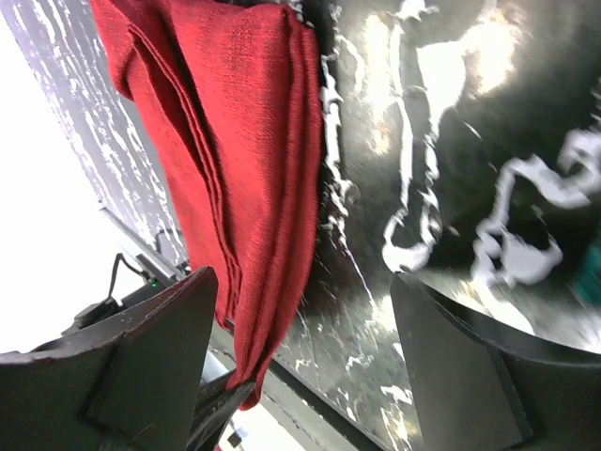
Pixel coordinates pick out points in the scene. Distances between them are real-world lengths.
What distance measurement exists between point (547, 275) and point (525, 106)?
5.2cm

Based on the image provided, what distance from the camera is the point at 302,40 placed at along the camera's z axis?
12.8cm

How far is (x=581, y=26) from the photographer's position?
0.255ft

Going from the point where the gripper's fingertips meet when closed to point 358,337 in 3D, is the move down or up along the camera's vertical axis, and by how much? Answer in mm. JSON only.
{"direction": "down", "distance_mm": 44}

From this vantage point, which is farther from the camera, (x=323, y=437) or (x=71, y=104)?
(x=71, y=104)

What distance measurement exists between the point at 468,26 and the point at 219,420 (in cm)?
24.8

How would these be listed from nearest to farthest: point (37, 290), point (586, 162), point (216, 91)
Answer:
point (586, 162)
point (216, 91)
point (37, 290)

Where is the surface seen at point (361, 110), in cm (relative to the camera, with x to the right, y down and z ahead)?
(2.0, -4.3, 13.2)

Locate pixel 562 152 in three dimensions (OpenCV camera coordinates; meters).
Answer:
(0.065, -0.019, 0.092)

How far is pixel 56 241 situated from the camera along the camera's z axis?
0.716 m

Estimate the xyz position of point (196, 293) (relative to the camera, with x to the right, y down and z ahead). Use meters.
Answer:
(-0.036, 0.021, 0.123)

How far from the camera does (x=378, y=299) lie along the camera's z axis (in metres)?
0.181

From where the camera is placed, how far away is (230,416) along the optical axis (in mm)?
248

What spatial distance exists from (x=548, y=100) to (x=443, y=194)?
0.042 metres

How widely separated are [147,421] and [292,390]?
29.5cm

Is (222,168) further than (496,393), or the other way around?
(222,168)

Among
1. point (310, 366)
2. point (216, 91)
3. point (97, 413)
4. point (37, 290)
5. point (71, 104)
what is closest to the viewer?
point (97, 413)

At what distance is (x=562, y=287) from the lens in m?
0.109

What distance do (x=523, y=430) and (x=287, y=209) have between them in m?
0.122

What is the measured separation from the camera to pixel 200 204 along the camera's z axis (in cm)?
25.8

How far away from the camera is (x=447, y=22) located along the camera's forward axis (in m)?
0.097

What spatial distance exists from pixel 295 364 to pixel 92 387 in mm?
271

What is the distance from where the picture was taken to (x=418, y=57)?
0.352 feet

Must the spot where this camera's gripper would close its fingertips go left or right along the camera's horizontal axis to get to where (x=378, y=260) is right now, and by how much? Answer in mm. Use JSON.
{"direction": "right", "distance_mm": 35}

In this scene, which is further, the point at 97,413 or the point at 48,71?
the point at 48,71

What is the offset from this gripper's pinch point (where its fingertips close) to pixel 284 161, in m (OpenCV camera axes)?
(-0.007, -0.048, 0.006)

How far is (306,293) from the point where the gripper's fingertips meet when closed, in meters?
0.089
